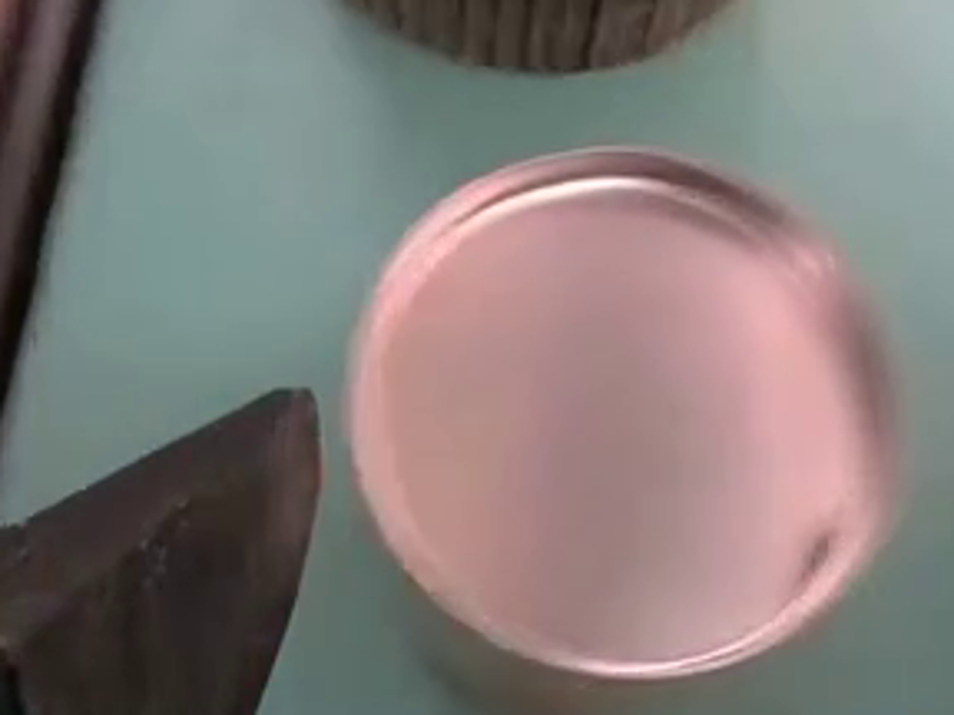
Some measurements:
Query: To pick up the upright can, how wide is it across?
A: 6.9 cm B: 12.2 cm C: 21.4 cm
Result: A
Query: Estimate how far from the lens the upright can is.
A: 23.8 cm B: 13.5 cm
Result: B
